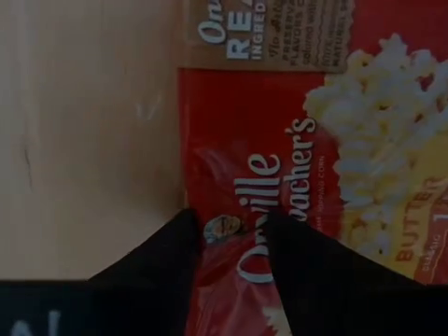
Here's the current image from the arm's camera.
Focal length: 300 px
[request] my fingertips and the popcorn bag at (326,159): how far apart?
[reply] 0.039 metres.
